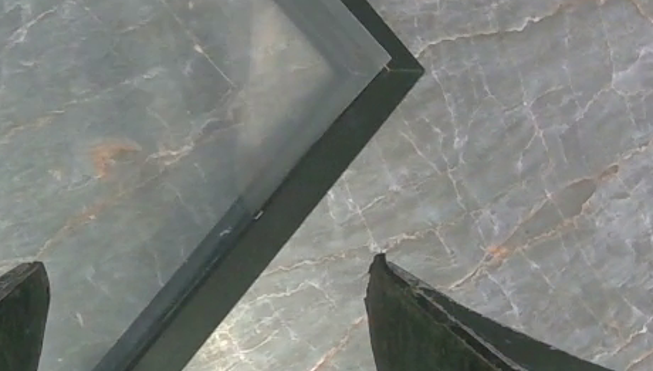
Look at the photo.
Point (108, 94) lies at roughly 22.6 centimeters from the camera.
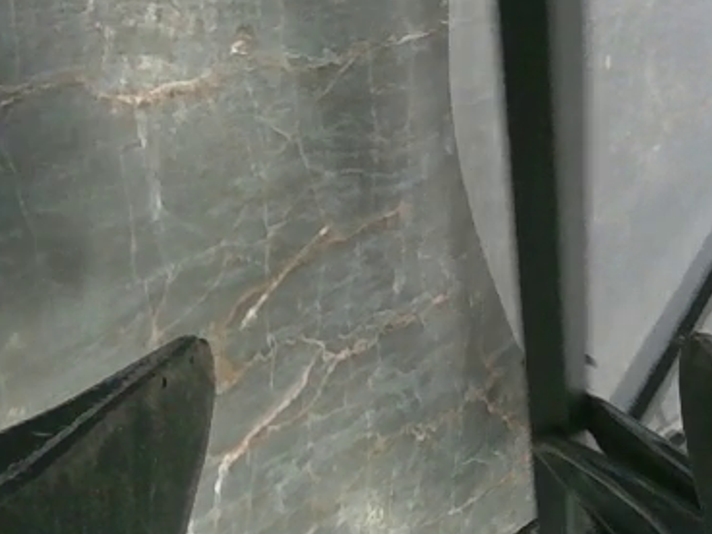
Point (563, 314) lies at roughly 23.0 centimeters from the camera.
